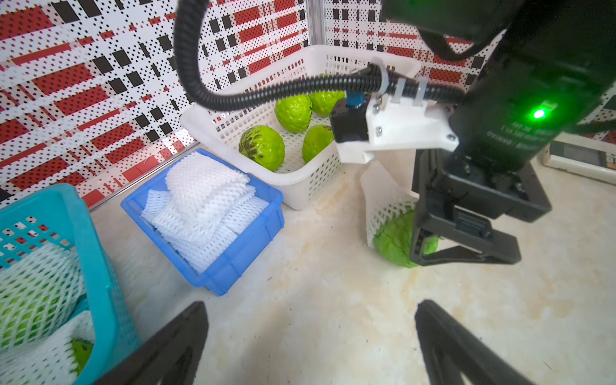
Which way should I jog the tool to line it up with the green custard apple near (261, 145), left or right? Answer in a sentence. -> Relative to the end effector, the green custard apple near (261, 145) falls on the left.
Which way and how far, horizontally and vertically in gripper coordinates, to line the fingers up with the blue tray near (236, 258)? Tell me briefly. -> Shift 8.5 cm left and 8.8 cm down.
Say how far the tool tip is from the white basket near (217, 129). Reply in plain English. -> Straight-line range from the fingertips to the white basket near (217, 129): 37.2 cm.
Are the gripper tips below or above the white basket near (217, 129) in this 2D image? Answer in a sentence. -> In the 2D image, the gripper tips are below the white basket near (217, 129).
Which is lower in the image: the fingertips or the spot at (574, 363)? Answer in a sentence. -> The spot at (574, 363) is lower in the image.
